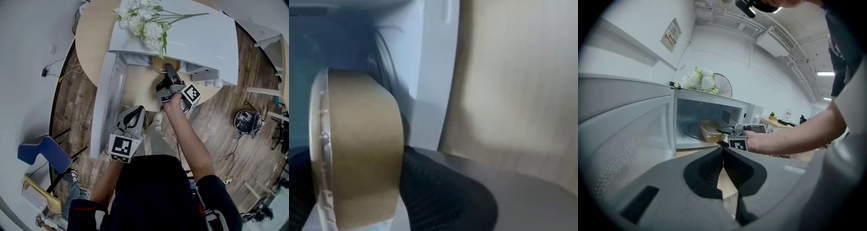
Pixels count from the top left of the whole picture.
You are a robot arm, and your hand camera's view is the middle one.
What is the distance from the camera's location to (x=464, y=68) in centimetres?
13.9

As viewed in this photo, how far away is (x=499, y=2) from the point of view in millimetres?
100

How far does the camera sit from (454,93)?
0.505 feet

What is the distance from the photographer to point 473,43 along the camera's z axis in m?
0.13

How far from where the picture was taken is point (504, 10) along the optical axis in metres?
0.10

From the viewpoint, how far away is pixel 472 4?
0.12 meters

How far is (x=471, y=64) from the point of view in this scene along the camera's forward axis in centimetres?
13.4

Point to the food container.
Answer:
[357, 151]
